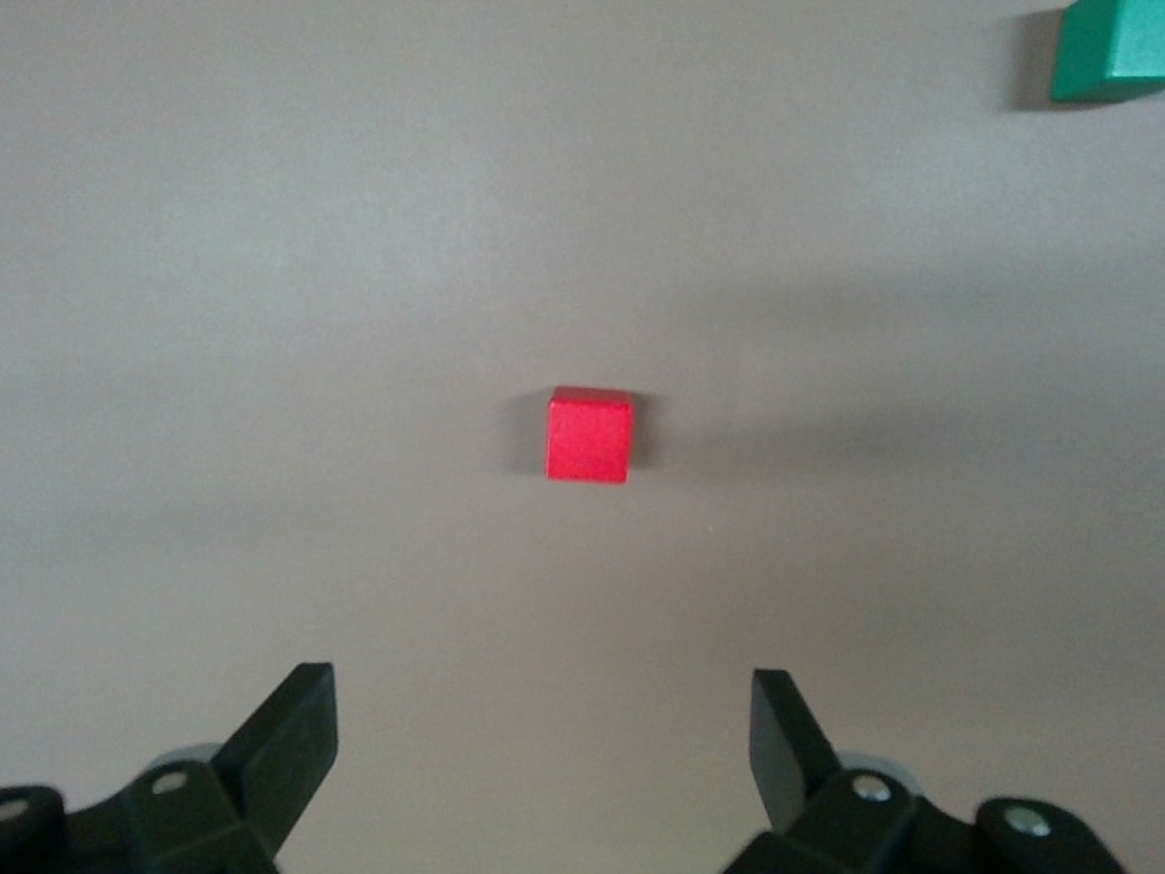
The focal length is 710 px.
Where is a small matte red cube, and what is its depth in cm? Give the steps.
Location: (588, 419)
Endpoints: (586, 479), (592, 388)
Apparent span = √((592 - 586)² + (479 - 388)²) = 91 px
Physical span ≈ 5.8 cm
Distance from the camera = focal length · physical span / apparent span = 710 · 5.8 / 91 = 45.3 cm
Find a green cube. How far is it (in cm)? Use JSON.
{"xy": [1111, 62], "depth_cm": 36.8}
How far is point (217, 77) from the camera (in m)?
0.428
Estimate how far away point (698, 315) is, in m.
0.453
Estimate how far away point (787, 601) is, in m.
0.501
